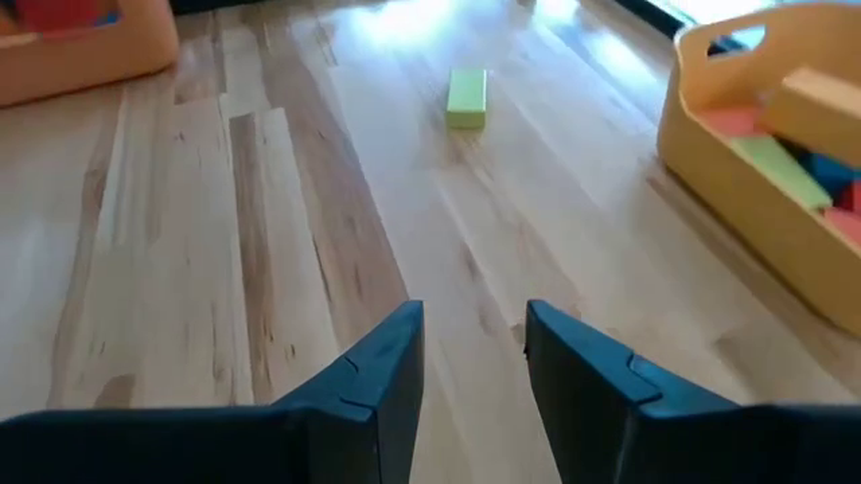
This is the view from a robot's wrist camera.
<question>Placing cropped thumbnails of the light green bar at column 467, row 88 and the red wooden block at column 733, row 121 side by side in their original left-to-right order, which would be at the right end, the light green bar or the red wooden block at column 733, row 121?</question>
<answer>the red wooden block</answer>
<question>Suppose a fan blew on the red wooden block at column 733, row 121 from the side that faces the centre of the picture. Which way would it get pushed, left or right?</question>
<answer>right</answer>
